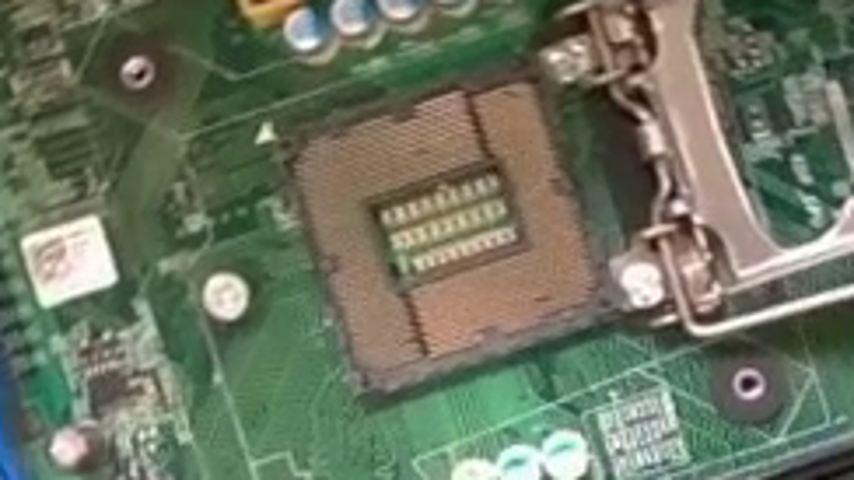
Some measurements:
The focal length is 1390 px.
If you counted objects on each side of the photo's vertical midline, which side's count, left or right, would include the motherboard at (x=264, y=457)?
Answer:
left
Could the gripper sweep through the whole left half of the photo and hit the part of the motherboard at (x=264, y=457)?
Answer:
yes
